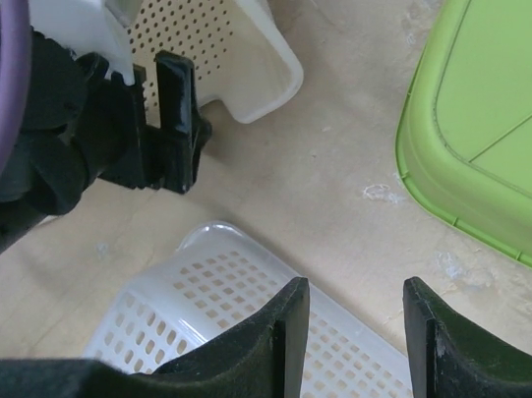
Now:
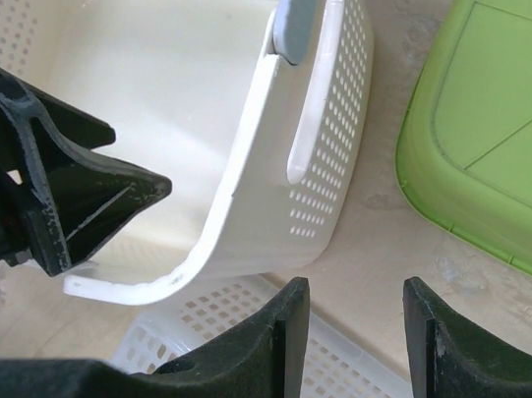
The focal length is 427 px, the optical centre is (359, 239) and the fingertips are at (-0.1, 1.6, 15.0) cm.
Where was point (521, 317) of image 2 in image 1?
[529, 317]
